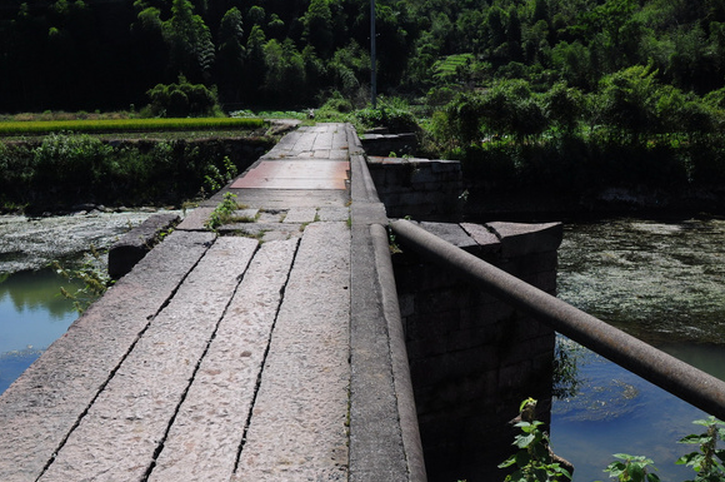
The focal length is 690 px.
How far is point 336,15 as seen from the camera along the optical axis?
191ft

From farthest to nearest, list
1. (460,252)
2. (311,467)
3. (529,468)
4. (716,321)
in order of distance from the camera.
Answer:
1. (716,321)
2. (460,252)
3. (529,468)
4. (311,467)

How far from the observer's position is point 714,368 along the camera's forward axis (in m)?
10.00

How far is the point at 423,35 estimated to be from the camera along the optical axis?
238ft

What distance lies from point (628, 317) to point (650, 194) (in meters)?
13.7

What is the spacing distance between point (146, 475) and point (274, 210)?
12.5ft

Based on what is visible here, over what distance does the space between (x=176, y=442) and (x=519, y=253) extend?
13.3 feet

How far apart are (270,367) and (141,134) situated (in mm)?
23178

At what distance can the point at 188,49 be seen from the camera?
49.5 meters

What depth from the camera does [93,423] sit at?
230 cm

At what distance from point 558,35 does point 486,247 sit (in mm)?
65361

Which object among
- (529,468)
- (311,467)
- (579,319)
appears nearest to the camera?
(311,467)

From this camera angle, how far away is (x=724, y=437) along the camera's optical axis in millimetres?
2447

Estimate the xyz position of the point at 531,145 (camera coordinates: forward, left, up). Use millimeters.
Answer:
(24538, -5963, 3349)

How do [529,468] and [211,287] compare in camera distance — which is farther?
[211,287]

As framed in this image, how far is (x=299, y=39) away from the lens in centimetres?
5695

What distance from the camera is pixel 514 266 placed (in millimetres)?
5770

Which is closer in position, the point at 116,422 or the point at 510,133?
the point at 116,422

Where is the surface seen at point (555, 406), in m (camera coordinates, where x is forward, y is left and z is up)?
(8.82, -2.45, -2.09)

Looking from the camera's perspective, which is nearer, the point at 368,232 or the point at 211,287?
the point at 211,287

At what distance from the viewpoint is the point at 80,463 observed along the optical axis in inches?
81.8

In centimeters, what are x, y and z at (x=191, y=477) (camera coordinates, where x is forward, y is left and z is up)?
(203, 51, -70)

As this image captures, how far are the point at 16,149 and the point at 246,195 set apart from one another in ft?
59.3
